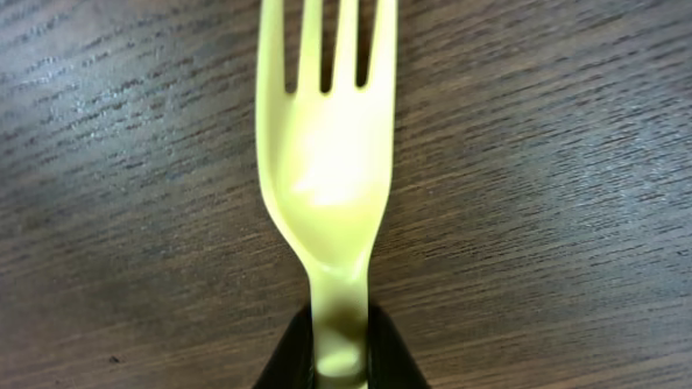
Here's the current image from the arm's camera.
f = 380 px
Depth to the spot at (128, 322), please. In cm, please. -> 10.2
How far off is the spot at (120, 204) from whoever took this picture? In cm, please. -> 8.5
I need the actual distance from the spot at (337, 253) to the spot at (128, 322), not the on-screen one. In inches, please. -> 2.5
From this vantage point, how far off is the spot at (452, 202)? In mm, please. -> 84
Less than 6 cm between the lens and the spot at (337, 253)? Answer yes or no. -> no
